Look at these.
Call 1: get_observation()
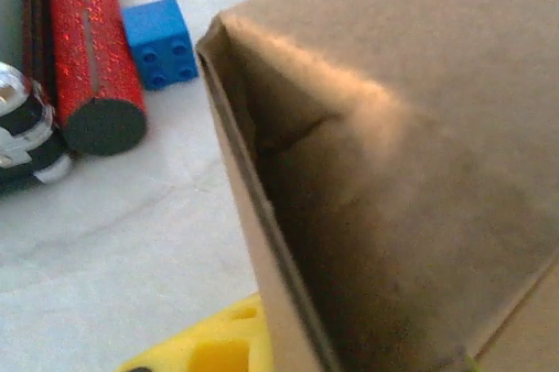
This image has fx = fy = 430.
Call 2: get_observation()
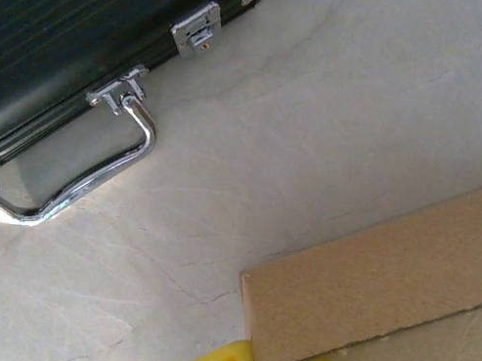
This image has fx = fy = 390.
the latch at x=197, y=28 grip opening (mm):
27
